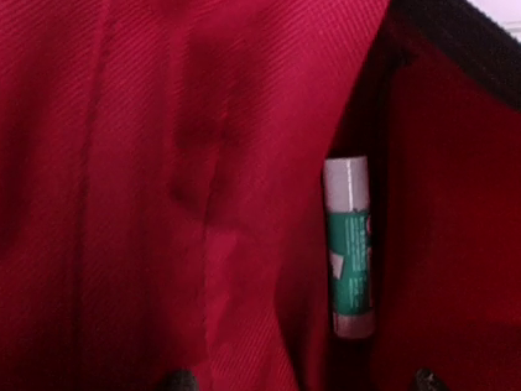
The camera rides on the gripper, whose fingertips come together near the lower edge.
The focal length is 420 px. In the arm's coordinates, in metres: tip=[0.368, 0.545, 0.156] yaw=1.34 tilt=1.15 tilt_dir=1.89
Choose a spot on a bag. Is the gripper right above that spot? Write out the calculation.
Bag: at (137, 56)
Going straight down, the gripper lands at: (301, 390)
Error right in the picture ≈ -0.027 m
Error up in the picture ≈ 0.079 m
Picture right, in the arm's axes = (cos(yaw), sin(yaw)) = (cos(1.34), sin(1.34)) = (0.229, 0.973)
Picture up, in the arm's axes = (-sin(yaw), cos(yaw)) = (-0.973, 0.229)
Move = error right × picture right + error up × picture up = -0.027 × (0.229, 0.973) + 0.079 × (-0.973, 0.229) = (-0.083, -0.008) m
Goal = tip + move = (0.368, 0.545) + (-0.083, -0.008) = (0.285, 0.537) m
Length of the move = √((-0.083)² + (-0.008)²) = 0.083 m
Lined up (within 0.02 m)? 0.083 ≥ 0.02, so no
